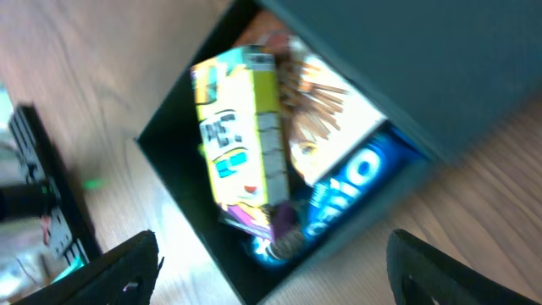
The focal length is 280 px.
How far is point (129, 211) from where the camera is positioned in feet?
1.32

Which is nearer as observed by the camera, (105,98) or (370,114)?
(370,114)

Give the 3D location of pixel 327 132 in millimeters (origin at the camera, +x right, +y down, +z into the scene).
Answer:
(43, -14, 202)

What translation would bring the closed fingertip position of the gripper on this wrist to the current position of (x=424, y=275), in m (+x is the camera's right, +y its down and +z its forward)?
(0.042, -0.001, -0.022)

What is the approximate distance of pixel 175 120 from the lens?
284mm

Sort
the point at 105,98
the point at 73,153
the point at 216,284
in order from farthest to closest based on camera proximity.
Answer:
the point at 73,153
the point at 105,98
the point at 216,284

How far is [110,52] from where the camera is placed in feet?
1.38

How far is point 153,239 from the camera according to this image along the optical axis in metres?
0.10

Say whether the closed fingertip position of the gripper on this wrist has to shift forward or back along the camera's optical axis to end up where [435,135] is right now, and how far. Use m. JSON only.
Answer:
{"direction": "forward", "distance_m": 0.067}

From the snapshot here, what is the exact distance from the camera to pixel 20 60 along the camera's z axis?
1.834 feet

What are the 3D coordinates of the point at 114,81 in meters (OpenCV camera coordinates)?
(-0.234, -0.106, 0.416)

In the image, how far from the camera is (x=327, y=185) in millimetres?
221

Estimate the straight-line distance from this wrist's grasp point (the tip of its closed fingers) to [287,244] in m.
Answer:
0.14

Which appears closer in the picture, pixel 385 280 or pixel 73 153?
pixel 385 280

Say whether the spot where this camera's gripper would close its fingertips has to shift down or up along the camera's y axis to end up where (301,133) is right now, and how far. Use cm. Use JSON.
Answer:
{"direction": "up", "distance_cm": 4.8}

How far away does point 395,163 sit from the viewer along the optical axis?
0.680 ft

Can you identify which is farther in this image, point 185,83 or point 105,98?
point 105,98

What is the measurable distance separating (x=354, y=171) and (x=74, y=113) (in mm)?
480

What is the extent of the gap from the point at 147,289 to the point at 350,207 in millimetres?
167

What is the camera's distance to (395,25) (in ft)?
0.61

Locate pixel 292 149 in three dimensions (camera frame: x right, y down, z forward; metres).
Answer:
(0.019, -0.001, 0.213)

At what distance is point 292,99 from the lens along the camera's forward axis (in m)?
0.21

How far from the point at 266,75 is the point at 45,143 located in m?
0.50

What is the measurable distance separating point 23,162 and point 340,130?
1.890 ft

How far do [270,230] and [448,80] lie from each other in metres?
0.16

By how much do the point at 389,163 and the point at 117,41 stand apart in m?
0.42

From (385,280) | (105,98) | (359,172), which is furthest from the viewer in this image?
(105,98)
